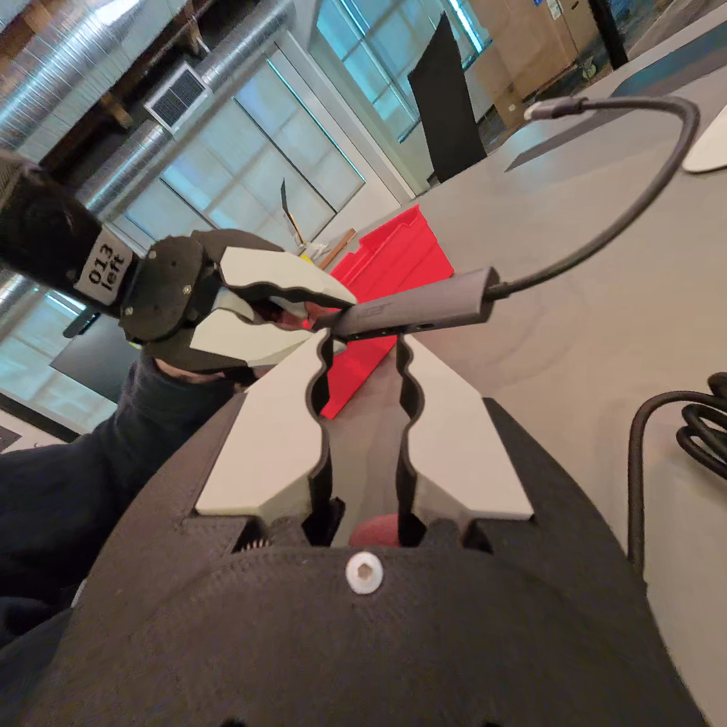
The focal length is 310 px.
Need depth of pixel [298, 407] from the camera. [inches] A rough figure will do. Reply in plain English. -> I'd estimate 3 inches.
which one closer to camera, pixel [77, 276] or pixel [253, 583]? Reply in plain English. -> Pixel [253, 583] sits closer.
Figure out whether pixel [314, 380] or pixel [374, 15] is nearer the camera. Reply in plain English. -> pixel [314, 380]
